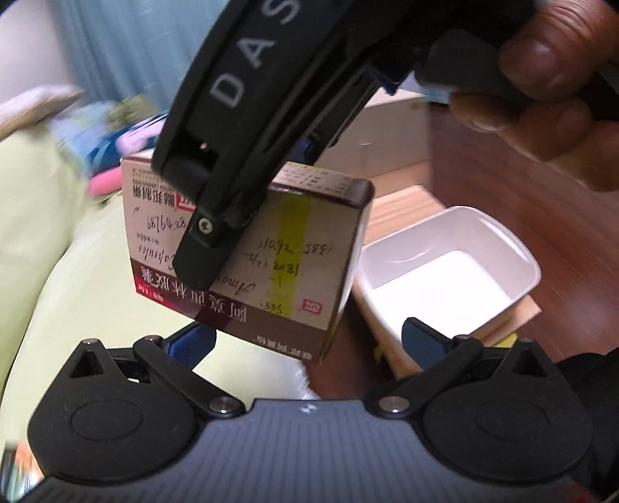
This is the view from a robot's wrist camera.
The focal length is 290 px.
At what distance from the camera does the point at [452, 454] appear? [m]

0.040 metres

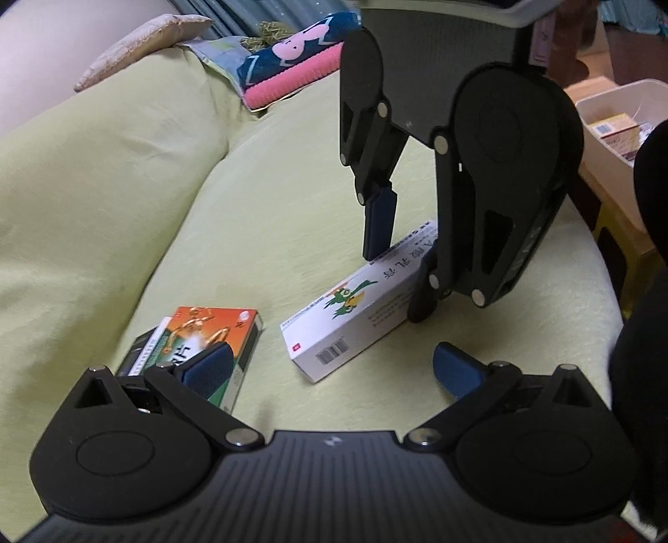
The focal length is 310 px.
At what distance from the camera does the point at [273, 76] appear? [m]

0.906 metres

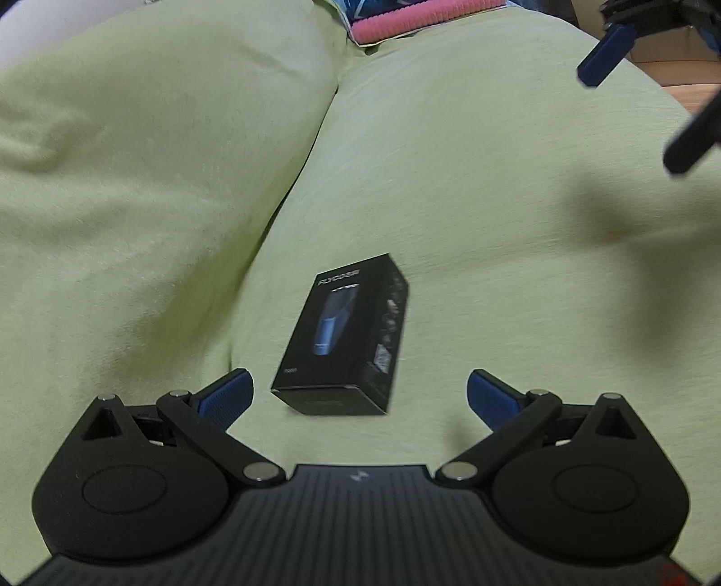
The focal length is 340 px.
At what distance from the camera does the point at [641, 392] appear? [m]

0.142 metres

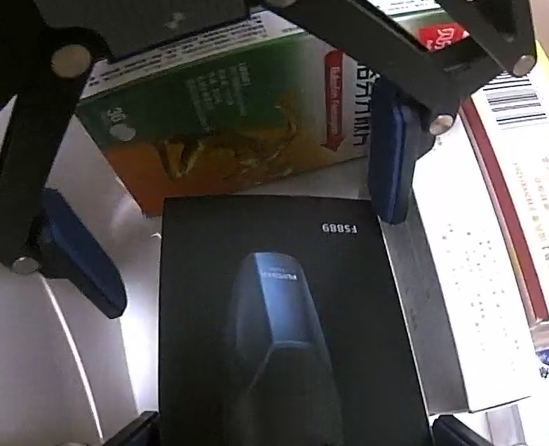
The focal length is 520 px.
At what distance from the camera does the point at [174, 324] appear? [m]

0.128 metres

